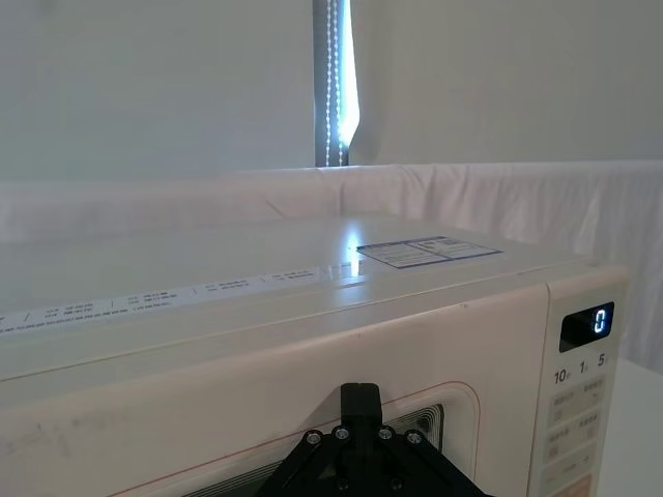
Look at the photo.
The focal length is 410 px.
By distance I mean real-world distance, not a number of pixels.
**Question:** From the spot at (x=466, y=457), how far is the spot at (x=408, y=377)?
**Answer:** 7.5 centimeters.

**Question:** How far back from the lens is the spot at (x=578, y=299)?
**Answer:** 23.8 centimeters.

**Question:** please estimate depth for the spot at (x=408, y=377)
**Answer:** 18.5 centimeters.

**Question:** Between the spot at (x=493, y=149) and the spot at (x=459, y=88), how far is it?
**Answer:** 15.2 centimeters.

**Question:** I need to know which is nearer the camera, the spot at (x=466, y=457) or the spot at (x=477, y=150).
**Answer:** The spot at (x=466, y=457).

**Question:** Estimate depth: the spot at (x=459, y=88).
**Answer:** 80.3 centimeters.

